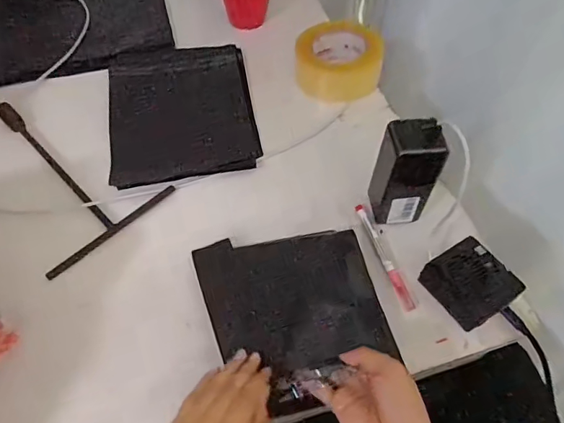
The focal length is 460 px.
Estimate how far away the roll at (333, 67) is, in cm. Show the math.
Edges: (294, 61), (383, 61)
True span ≈ 13.3 cm
Span in pixels = 383 - 294 = 89 px
Distance from the camera = focal length × true span / span in pixels = 460 × 13.3 / 89 = 68.7 cm
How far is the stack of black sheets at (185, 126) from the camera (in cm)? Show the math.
Edges: (109, 117), (255, 117)
True span ≈ 21.3 cm
Span in pixels = 255 - 109 = 146 px
Distance from the camera = focal length × true span / span in pixels = 460 × 21.3 / 146 = 67.1 cm
